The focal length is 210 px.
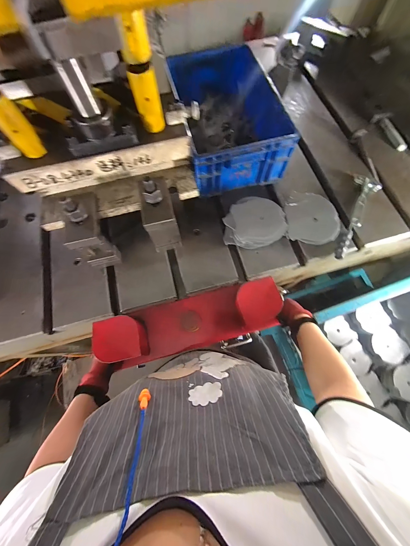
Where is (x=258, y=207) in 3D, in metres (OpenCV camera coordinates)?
(0.164, -0.198, 0.638)

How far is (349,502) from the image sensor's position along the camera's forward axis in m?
0.159

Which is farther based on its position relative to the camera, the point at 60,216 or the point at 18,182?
the point at 60,216

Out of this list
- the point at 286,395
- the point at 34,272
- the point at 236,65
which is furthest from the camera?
the point at 236,65

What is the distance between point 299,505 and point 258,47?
64.25 inches

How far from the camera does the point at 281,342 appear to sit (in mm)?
1127

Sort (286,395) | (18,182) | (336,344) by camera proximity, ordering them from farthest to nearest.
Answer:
(336,344)
(18,182)
(286,395)

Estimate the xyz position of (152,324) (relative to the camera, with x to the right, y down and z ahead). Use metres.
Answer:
(-0.162, 0.158, 0.642)

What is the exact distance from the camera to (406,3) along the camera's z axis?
1.064 m

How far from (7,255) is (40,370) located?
125.8cm

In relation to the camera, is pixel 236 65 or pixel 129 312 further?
pixel 236 65

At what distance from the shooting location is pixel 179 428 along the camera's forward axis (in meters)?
0.236

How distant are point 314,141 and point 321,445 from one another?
41.17 inches

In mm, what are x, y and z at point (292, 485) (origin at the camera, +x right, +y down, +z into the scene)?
(73, 178, 176)

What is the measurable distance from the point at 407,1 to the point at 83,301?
2.091 meters

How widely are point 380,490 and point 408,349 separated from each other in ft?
3.736

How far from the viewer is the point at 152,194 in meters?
0.533

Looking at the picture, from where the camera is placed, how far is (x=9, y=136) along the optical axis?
458 millimetres

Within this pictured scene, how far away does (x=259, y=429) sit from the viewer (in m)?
0.221

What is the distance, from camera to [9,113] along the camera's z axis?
1.427ft

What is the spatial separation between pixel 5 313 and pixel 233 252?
0.737 meters

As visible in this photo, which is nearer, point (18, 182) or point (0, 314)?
point (18, 182)

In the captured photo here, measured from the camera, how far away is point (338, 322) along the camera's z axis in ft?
3.332
